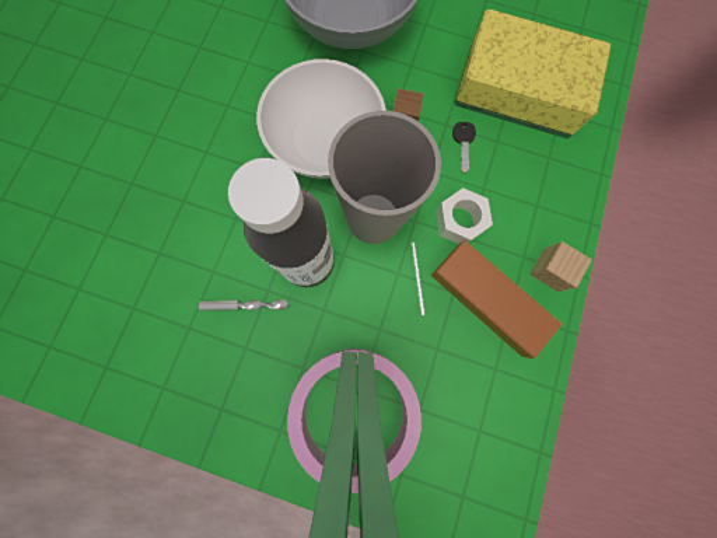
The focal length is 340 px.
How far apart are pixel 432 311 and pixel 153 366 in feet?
0.750

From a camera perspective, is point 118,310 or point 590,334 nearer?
point 118,310

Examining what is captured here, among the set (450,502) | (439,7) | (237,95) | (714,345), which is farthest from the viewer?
(714,345)

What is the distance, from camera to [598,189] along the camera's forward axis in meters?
0.304

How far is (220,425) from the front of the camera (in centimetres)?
26.1

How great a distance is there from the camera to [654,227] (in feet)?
3.925

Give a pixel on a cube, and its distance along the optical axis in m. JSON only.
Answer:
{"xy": [560, 266], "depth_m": 0.262}

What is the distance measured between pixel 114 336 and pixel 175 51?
268mm

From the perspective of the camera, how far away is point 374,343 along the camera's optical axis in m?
0.275

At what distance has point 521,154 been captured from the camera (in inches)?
12.15

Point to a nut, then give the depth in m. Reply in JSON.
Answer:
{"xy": [471, 206], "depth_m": 0.287}

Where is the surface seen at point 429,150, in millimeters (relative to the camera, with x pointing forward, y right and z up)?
(204, 43, 71)

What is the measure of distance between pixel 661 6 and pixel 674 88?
38.0cm

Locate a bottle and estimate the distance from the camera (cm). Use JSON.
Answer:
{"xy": [276, 209], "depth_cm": 14.3}

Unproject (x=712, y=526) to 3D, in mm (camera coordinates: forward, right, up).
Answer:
(1024, 1073, -780)

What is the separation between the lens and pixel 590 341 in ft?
3.670

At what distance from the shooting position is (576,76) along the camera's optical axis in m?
0.281

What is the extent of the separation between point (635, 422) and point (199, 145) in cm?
141.5

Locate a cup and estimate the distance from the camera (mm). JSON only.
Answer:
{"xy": [383, 171], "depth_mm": 259}

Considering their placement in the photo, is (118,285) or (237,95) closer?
(118,285)

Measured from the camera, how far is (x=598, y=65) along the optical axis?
0.284m

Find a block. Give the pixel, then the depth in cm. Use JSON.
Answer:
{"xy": [496, 300], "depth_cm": 26.1}
